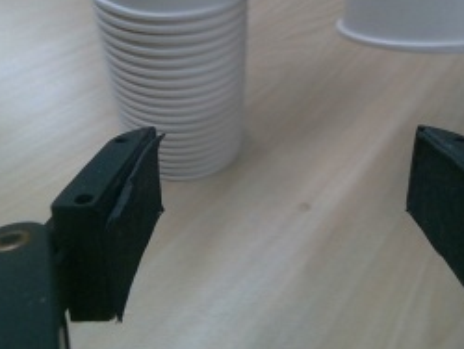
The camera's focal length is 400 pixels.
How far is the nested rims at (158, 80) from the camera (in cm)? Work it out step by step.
Real span ~ 6.4 cm
Edges: (112, 79), (244, 83)
Span in pixels = sqrt((244 - 112)**2 + (83 - 79)**2) = 132 px
Distance = focal length * real span / span in pixels = 400 * 6.4 / 132 = 19.4 cm
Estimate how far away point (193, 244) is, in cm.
19.7
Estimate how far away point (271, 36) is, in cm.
34.8
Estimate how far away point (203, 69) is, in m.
0.183
